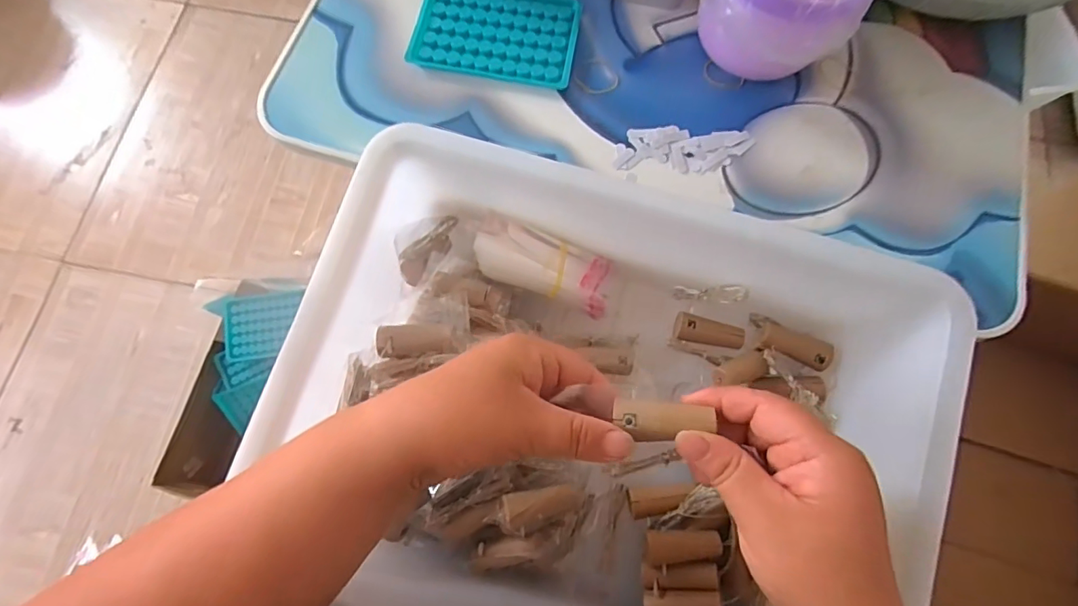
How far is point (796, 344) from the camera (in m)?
0.357
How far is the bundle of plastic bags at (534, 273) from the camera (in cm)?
37.6
